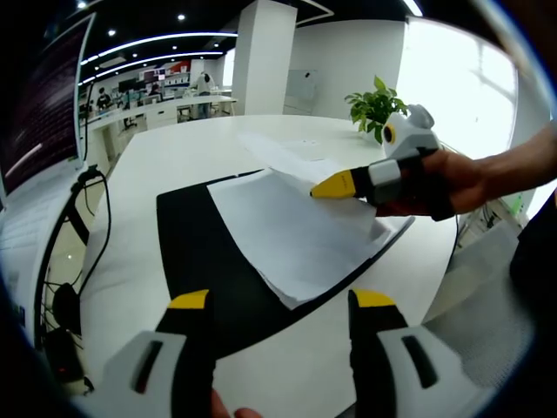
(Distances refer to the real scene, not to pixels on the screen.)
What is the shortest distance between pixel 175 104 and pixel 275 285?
2.44 meters

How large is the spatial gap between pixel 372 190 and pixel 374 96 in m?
0.92

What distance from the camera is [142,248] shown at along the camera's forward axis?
8.51 inches

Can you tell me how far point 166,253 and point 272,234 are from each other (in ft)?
0.53

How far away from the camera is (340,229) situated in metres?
0.29

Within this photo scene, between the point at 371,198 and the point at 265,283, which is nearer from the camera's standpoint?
the point at 371,198

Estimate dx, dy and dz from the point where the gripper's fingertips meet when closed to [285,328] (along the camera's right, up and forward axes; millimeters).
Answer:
(2, -71, 54)

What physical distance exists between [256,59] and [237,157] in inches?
102.96

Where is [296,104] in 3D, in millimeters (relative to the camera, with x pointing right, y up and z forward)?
(305, 2051, 3186)

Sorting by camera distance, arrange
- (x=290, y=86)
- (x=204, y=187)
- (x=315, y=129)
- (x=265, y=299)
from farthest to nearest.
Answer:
1. (x=290, y=86)
2. (x=315, y=129)
3. (x=204, y=187)
4. (x=265, y=299)

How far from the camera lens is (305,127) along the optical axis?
2.953 feet

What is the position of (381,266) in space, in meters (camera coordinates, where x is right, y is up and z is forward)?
(0.158, -0.089, 0.247)

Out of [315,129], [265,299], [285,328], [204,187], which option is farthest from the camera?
[315,129]

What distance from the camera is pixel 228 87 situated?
16.813ft

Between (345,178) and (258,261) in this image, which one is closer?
(345,178)

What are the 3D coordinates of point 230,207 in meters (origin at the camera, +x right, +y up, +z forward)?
(-0.089, 0.003, 0.315)

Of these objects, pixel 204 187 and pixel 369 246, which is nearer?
pixel 369 246

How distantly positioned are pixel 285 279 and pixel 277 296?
0.079 ft

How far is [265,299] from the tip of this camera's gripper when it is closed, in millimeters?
95

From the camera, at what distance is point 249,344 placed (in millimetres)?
150

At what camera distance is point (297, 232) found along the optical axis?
281 millimetres

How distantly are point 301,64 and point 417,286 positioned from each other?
381.9cm

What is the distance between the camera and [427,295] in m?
0.20

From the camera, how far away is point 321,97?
2.71 m

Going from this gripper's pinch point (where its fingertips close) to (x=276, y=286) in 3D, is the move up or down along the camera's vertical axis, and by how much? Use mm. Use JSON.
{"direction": "down", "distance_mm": 34}

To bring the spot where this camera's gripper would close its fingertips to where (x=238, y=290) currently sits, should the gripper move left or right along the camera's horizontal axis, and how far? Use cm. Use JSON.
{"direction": "left", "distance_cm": 5.3}

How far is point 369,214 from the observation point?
7.66 inches
